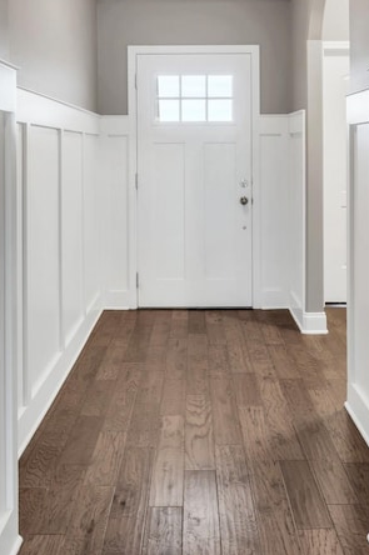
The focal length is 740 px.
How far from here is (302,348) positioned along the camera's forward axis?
173 inches

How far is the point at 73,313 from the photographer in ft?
13.8

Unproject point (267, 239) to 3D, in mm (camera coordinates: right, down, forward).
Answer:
(607, -285, 5422)

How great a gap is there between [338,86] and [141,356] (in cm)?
265

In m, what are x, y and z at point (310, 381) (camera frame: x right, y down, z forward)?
(0.64, 0.52, 3.78)

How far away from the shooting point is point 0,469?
2.10 m

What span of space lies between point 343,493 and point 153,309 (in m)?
3.06

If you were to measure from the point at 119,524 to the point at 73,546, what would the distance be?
0.58 feet

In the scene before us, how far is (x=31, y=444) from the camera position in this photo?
3.05 m

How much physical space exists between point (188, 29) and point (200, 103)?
0.55m

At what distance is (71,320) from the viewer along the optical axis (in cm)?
415

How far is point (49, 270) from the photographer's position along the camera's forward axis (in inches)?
139

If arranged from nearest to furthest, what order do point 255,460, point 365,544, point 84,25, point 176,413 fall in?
point 365,544
point 255,460
point 176,413
point 84,25

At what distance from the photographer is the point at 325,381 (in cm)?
378

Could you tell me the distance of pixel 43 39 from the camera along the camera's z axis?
11.2ft

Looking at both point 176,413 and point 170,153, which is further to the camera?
point 170,153

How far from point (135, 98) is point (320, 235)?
173 centimetres

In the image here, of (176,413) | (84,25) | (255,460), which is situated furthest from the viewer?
(84,25)

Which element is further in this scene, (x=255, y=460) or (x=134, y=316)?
(x=134, y=316)

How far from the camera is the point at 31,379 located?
3.16 meters

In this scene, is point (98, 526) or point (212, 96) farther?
point (212, 96)

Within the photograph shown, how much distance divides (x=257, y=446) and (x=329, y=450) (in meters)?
0.28

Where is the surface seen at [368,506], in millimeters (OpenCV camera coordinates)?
(599, 737, 2491)
